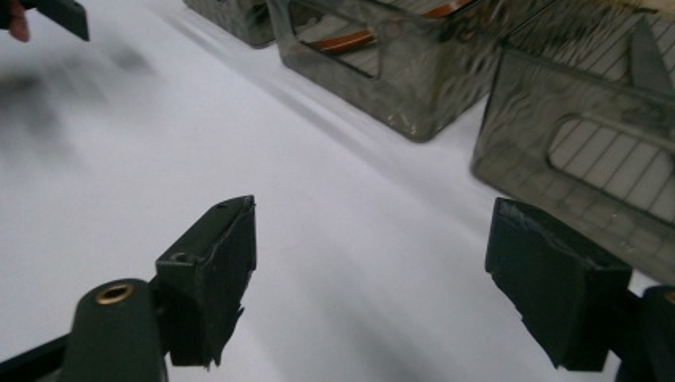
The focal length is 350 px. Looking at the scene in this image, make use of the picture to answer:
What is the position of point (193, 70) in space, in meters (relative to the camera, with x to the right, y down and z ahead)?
(-0.123, -0.103, 0.295)

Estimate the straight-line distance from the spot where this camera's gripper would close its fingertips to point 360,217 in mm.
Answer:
70

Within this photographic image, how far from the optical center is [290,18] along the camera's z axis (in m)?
0.236

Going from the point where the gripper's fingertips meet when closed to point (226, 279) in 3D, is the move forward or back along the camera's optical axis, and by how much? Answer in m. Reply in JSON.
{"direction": "back", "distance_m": 0.038}

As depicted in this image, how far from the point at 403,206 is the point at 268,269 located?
77 millimetres

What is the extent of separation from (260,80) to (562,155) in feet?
0.708

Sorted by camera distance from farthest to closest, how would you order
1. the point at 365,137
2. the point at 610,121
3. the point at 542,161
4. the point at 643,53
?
the point at 643,53 → the point at 365,137 → the point at 542,161 → the point at 610,121

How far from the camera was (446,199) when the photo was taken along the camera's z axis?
0.184m

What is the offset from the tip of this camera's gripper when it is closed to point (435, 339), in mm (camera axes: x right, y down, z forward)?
(31, 54, 28)

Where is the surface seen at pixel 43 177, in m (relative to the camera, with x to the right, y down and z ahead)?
(-0.196, -0.009, 0.229)

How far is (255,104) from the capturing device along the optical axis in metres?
0.255

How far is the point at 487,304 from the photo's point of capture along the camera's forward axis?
0.147 meters

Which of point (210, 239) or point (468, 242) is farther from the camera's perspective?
point (468, 242)

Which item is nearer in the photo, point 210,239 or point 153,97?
point 210,239

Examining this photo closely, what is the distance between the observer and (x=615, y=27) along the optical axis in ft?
0.876

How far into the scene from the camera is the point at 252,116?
0.807ft

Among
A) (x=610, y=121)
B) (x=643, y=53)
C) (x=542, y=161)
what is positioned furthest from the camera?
(x=643, y=53)

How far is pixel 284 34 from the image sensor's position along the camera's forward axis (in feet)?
0.838

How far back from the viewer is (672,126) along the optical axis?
0.363 ft

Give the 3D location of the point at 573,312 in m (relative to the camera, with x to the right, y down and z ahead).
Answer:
(0.046, 0.024, 0.067)

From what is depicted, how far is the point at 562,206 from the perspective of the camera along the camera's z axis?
0.520 ft

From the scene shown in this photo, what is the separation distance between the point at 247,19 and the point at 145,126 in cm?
12.3

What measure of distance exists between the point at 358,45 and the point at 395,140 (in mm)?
110

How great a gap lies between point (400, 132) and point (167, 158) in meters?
0.152

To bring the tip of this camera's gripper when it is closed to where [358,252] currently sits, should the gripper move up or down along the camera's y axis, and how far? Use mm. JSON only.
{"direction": "down", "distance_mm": 23}

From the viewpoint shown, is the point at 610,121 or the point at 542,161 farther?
the point at 542,161

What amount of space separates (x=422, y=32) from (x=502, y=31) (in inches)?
2.69
